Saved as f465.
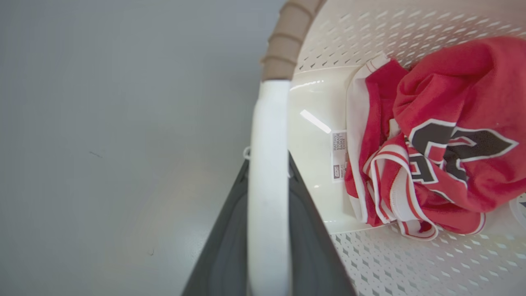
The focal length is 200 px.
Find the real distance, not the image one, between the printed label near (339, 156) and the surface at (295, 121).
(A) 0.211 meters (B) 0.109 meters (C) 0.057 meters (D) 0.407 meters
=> (C) 0.057 meters
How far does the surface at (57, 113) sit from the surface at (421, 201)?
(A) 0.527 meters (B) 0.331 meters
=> (B) 0.331 meters
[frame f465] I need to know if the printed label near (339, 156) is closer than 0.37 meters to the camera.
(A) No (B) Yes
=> (B) Yes
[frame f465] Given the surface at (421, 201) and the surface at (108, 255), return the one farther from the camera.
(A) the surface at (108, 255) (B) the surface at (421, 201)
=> (A) the surface at (108, 255)
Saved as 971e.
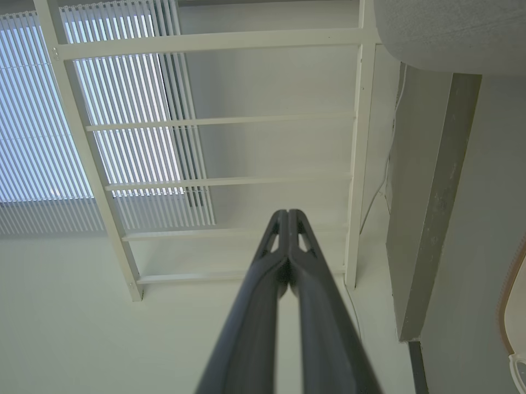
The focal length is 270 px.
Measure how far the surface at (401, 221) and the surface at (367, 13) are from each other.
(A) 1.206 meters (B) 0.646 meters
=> (B) 0.646 meters
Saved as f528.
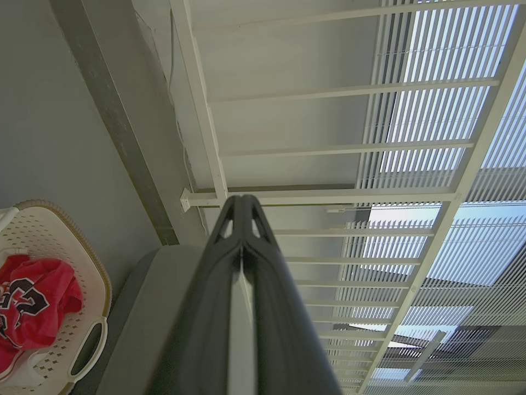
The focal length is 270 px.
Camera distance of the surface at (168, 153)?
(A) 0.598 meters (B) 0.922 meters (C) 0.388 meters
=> (B) 0.922 meters
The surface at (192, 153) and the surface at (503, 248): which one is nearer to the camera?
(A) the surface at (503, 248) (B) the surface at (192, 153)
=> (B) the surface at (192, 153)
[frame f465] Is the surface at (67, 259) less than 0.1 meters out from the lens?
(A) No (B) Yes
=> (A) No
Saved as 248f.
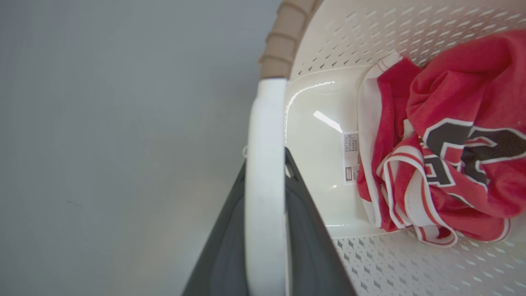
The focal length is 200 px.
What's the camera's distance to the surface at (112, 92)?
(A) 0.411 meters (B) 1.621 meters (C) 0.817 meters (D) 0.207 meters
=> (D) 0.207 meters
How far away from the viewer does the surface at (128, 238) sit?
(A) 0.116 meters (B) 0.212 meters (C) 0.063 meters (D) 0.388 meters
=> (B) 0.212 meters
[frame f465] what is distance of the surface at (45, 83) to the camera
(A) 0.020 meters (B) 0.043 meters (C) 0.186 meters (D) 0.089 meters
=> (C) 0.186 meters
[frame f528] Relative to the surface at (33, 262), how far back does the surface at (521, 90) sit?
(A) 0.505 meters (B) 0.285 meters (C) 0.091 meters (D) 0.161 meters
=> (A) 0.505 meters
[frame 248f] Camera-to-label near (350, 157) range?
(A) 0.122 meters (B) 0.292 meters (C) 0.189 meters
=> (C) 0.189 meters
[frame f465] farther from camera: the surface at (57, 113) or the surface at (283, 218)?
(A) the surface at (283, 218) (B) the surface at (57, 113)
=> (B) the surface at (57, 113)
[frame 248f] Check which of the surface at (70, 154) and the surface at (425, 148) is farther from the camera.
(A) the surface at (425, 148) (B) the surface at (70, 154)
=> (B) the surface at (70, 154)
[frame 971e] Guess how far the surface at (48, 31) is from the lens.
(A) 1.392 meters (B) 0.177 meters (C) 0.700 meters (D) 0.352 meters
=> (C) 0.700 meters
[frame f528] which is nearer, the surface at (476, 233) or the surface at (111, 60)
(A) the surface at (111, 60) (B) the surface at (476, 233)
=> (A) the surface at (111, 60)
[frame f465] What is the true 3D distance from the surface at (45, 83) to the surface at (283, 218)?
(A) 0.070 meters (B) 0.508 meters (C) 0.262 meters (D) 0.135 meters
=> (C) 0.262 meters
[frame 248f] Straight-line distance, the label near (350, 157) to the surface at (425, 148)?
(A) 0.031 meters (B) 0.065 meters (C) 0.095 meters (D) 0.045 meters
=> (B) 0.065 meters
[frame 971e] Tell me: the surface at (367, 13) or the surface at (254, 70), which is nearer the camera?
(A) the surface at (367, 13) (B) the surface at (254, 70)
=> (A) the surface at (367, 13)
